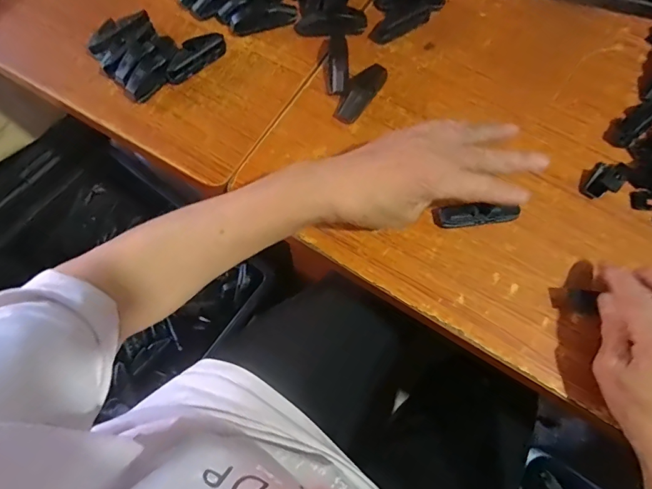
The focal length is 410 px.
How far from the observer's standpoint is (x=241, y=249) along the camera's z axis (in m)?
0.320

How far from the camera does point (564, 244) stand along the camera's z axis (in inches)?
14.84

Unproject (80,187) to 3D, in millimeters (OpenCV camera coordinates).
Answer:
(-433, -101, 727)

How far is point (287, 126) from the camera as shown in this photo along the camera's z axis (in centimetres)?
41.8

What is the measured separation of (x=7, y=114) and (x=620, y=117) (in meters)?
0.905

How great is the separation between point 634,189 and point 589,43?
18.0cm

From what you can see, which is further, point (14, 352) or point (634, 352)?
point (634, 352)

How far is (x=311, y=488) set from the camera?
306mm

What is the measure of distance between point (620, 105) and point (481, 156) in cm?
22.2

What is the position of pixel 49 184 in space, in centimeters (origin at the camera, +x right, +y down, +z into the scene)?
(-52.5, -11.3, 78.2)

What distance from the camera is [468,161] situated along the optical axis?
32.7 cm

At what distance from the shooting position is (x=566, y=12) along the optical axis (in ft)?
1.551

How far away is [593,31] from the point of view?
1.514 ft

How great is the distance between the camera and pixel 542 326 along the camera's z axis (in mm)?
352

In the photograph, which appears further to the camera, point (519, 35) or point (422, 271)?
point (519, 35)

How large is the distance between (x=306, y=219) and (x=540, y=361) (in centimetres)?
22.7

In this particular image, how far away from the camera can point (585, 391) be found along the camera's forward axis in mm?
335

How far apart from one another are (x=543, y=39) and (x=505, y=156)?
0.226 m

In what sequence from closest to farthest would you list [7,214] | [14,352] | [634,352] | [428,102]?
[14,352] → [634,352] → [428,102] → [7,214]

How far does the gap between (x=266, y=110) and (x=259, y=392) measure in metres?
0.286

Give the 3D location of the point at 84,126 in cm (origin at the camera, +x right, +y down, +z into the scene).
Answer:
(-45.2, -22.2, 77.3)

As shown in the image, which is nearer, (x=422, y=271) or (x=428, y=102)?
(x=422, y=271)

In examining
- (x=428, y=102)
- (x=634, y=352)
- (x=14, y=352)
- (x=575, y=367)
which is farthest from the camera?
(x=428, y=102)
